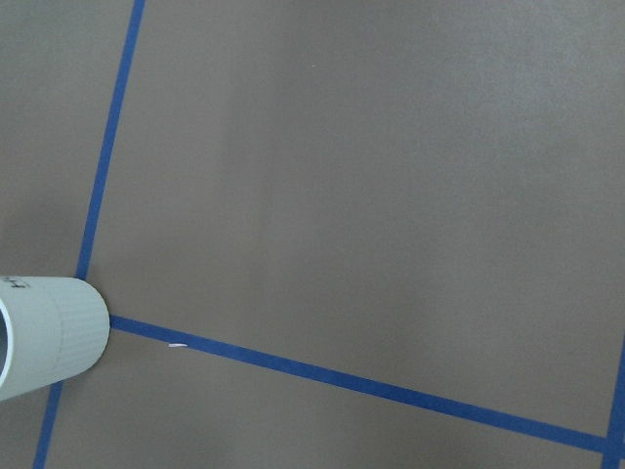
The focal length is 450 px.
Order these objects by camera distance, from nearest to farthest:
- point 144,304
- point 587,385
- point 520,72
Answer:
point 587,385, point 520,72, point 144,304

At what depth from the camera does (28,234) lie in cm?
37.1

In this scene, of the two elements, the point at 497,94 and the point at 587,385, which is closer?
the point at 587,385

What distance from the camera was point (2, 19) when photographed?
15.57 inches

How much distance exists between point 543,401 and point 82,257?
0.351 m

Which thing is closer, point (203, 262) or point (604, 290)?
point (604, 290)

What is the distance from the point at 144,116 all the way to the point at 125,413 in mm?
231

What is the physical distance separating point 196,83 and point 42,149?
14.4 cm

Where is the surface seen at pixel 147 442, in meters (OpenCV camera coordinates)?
(-0.124, 0.156, 0.337)

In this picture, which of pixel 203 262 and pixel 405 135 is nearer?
pixel 405 135

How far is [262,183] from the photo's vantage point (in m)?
0.337

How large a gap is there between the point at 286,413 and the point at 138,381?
117 mm

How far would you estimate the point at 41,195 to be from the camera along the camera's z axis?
0.372m

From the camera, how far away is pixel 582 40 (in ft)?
0.993

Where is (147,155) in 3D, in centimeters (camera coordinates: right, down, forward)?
(-13.1, -6.1, 35.7)

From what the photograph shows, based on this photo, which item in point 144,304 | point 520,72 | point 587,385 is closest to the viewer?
point 587,385

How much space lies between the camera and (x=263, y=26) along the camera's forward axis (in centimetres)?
34.7

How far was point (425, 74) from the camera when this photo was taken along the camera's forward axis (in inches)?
12.62

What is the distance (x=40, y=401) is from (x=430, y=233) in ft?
1.077

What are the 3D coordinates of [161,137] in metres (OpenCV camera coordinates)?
(-0.120, -0.075, 0.356)

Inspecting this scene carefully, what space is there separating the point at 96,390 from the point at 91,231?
124 millimetres

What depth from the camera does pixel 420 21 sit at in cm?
32.5

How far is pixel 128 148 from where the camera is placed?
0.361m
